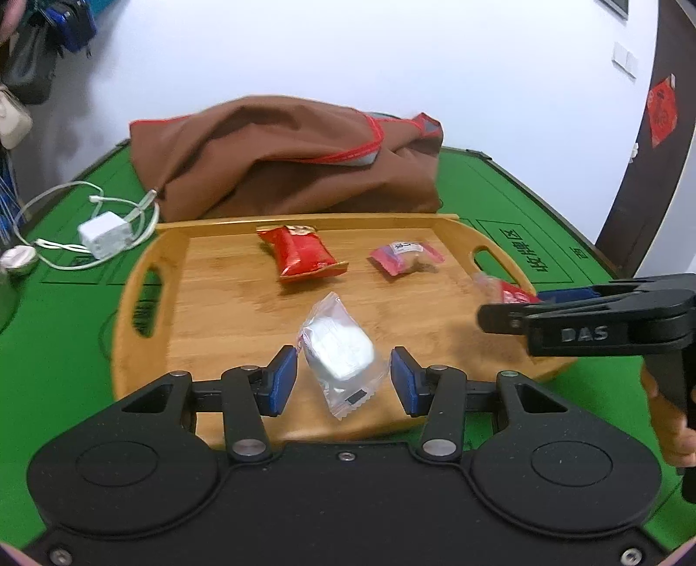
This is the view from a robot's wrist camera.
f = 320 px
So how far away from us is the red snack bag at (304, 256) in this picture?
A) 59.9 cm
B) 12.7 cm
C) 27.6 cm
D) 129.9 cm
C
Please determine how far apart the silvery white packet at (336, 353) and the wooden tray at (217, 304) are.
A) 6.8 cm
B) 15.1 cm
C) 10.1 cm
B
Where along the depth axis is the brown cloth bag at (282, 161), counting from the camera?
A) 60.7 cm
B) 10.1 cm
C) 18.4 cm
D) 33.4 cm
D
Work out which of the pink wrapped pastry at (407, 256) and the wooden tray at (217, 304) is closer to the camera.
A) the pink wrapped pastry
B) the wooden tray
B
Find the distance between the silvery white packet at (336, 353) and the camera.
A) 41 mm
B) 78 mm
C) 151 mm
C
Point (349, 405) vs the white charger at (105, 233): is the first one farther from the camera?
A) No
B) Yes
A
